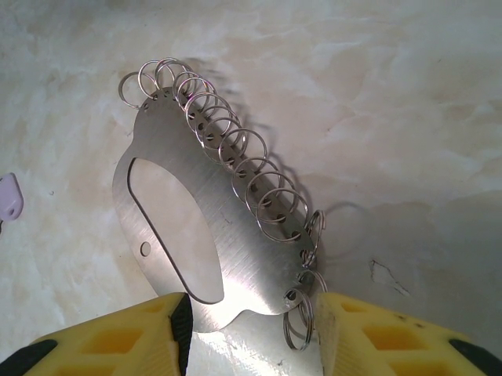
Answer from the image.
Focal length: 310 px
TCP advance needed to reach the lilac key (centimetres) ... 15.4
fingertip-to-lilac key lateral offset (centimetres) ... left: 19.5
